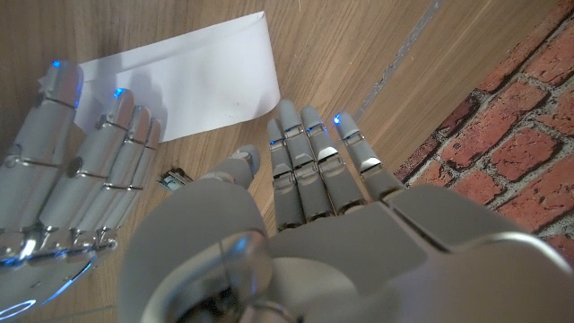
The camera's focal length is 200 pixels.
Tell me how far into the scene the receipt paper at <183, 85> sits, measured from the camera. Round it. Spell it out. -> Twenty-two centimetres
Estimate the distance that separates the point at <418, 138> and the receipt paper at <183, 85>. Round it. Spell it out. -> Fifty centimetres
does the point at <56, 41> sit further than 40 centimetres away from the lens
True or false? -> False
